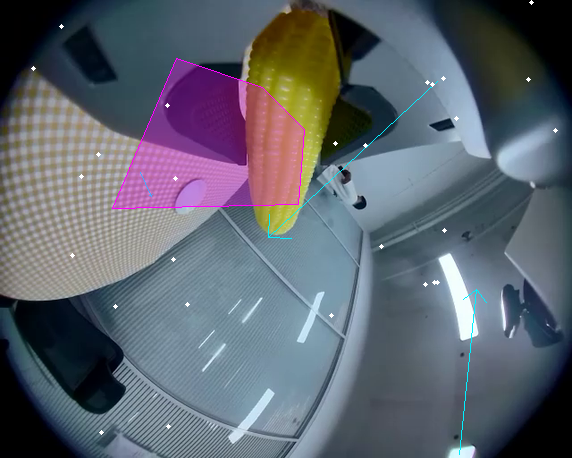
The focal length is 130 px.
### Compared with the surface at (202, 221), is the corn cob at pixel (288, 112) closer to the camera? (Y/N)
Y

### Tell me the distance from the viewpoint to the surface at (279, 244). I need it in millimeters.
1169

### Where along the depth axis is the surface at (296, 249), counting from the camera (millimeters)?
1266

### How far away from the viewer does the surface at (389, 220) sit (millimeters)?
2370

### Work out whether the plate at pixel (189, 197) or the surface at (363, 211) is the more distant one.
surface at (363, 211)

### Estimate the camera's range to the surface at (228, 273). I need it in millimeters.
815

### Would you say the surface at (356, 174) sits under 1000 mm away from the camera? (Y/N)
N

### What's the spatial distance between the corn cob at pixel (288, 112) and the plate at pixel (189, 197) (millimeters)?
487

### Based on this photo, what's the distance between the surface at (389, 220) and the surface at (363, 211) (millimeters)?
592

